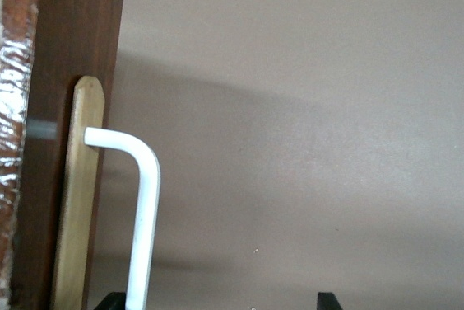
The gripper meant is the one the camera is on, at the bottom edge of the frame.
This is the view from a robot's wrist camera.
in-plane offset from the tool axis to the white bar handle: 4.9 cm left, then 8.6 cm up
